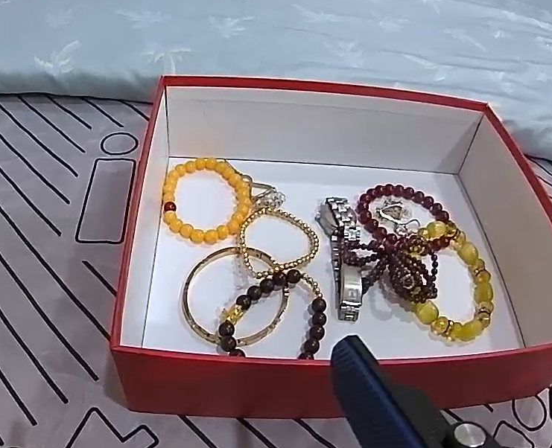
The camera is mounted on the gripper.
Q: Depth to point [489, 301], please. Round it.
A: roughly 26 centimeters
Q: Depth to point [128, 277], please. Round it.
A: roughly 17 centimeters
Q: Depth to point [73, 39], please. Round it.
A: roughly 34 centimeters
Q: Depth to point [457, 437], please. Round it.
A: roughly 8 centimeters
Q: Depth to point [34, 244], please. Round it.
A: roughly 24 centimeters
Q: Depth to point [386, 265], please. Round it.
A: roughly 26 centimeters
